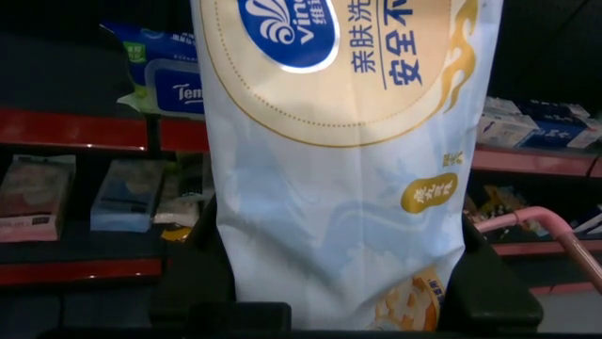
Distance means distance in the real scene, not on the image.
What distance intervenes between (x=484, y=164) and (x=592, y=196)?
94.3cm

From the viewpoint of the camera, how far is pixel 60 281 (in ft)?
2.115

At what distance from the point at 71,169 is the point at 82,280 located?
0.811ft

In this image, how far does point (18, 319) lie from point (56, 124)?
826mm

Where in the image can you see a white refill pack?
(340,141)

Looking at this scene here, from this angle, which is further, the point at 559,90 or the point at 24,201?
the point at 559,90

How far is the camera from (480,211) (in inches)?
39.47

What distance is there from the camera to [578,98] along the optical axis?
965 millimetres

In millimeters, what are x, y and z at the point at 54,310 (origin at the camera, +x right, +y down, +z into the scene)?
(-677, 395, 896)

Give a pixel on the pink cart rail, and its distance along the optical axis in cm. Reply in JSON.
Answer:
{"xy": [555, 226], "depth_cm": 53.6}

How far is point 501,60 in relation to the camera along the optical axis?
2.692 feet

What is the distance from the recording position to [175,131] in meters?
0.395

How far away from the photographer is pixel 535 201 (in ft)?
3.574

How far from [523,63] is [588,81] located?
0.264 m

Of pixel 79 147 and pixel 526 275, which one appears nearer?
pixel 79 147

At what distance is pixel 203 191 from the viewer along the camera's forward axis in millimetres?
713

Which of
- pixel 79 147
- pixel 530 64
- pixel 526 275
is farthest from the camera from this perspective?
pixel 526 275

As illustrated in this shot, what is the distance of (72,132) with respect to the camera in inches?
14.70

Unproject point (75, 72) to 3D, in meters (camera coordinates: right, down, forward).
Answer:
(-0.283, -0.127, 0.408)
